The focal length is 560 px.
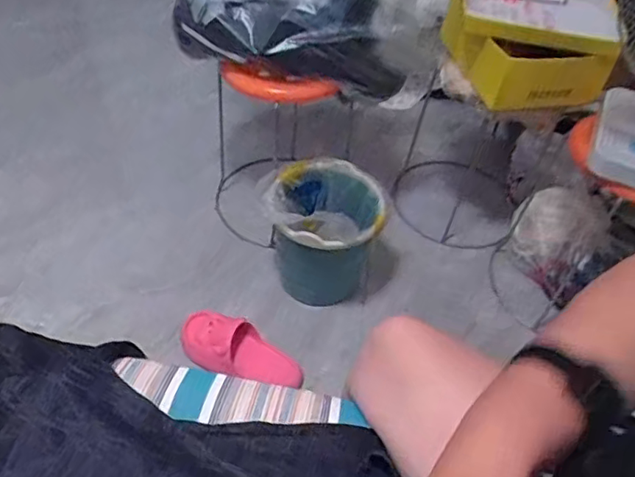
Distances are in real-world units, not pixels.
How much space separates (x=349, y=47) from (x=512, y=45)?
38.0cm

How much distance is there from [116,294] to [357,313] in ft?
1.789

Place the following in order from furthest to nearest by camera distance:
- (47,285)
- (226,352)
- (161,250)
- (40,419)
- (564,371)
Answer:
(161,250), (47,285), (226,352), (40,419), (564,371)

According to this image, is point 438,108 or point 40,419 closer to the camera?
point 40,419

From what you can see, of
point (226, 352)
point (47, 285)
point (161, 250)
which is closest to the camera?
point (226, 352)

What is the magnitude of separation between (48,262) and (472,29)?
1125 mm

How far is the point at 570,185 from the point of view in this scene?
1491 millimetres

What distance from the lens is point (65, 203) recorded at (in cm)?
137.1

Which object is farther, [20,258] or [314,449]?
[20,258]

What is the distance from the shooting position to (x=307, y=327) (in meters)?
1.267

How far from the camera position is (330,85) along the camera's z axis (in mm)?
1178

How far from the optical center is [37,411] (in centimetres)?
52.1

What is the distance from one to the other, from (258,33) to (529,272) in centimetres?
89.1

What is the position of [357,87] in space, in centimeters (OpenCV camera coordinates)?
(8.8, -32.7, 120.4)

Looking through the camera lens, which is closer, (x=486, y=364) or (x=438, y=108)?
(x=486, y=364)

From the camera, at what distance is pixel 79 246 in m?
1.349

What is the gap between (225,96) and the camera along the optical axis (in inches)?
67.56

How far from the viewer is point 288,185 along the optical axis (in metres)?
1.217

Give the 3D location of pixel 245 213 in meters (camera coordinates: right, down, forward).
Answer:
(-0.185, -0.063, 1.431)

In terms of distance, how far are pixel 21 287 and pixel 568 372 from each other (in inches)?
47.96

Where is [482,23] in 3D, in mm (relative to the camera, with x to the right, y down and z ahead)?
(372, -485, 1248)

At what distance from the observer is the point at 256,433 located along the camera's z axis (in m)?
0.527

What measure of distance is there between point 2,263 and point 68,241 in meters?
0.148
